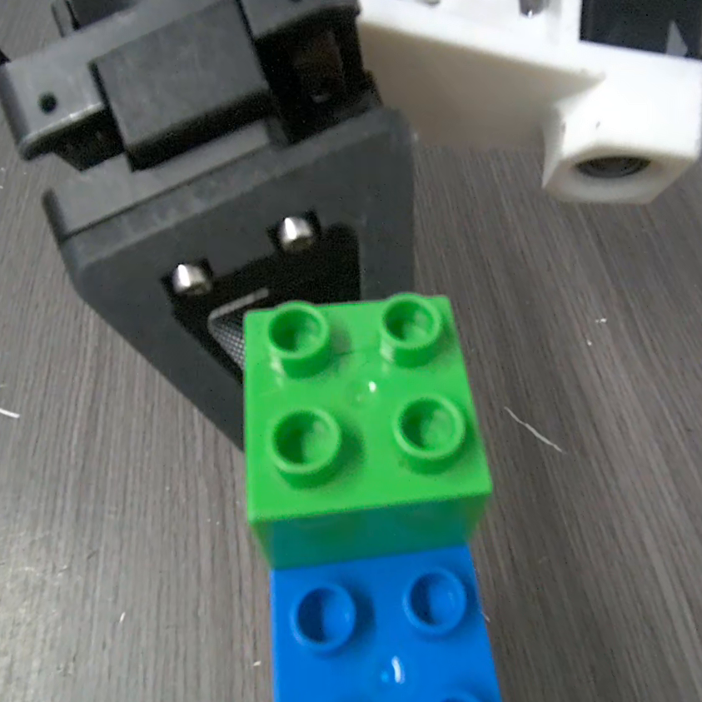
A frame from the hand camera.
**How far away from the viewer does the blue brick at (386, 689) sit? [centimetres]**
Roughly 7.5 centimetres from the viewpoint.

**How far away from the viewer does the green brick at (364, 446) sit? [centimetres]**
Roughly 7.4 centimetres from the viewpoint.

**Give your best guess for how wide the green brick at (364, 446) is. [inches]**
It measures about 1.2 inches.

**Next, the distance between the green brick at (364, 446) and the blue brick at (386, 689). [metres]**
About 0.030 metres.

